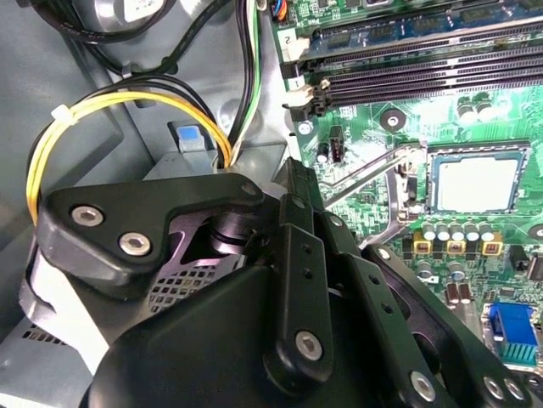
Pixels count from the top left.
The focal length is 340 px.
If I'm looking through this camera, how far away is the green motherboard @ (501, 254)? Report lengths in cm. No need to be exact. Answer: Looks like 20 centimeters.
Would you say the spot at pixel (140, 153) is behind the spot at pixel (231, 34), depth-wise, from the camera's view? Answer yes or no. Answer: Yes.
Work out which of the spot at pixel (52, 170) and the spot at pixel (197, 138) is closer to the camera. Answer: The spot at pixel (52, 170).
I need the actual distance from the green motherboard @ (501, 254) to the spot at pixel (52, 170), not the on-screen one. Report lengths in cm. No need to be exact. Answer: Best guess: 25 centimeters.
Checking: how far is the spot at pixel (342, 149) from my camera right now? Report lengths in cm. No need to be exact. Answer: It's about 17 centimeters away.
